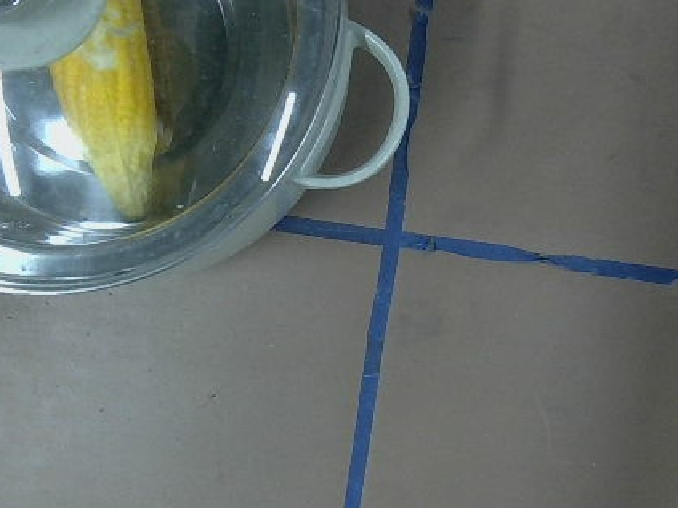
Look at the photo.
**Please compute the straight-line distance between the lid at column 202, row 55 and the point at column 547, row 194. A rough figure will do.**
21cm

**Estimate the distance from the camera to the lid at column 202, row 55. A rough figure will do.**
40cm

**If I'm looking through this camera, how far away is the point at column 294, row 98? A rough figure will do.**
31cm

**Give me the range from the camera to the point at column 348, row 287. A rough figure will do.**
45cm

